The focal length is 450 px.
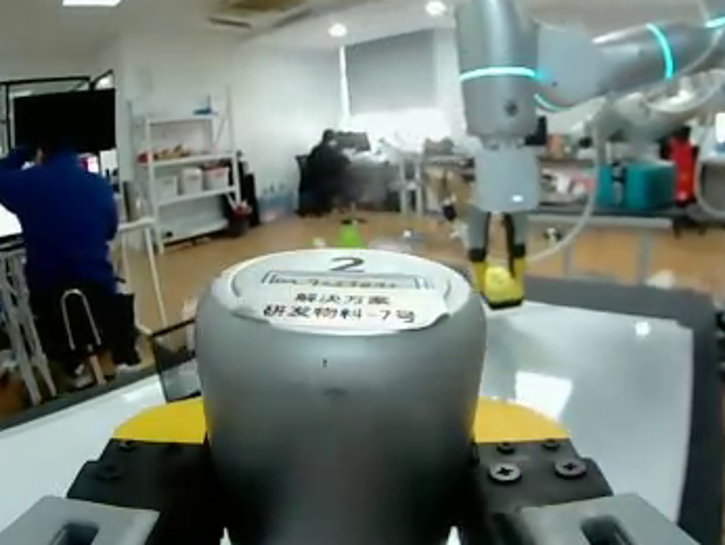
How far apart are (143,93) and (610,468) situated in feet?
17.42

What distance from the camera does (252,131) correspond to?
5.34 meters

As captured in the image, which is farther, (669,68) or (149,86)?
(149,86)

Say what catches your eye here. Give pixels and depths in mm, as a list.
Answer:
- white-labelled cap [338, 382]: 68 mm

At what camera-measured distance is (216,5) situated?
379.7 centimetres

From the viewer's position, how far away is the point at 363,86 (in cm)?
559.3

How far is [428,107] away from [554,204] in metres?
4.10

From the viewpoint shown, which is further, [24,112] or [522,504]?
[24,112]

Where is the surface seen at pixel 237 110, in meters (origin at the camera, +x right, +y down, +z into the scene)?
(-1.572, -2.014, 5.151)

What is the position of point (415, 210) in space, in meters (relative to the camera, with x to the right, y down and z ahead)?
(0.648, -0.739, 5.303)

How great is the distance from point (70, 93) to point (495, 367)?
95.29 inches

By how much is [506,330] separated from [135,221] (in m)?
1.95

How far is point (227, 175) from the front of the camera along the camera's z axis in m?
5.10

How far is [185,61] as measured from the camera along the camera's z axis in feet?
14.94

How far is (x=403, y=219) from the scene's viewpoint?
5.34m

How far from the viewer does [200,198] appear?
4.88m

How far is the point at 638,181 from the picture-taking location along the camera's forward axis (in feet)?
4.42

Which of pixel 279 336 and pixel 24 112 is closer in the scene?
pixel 279 336
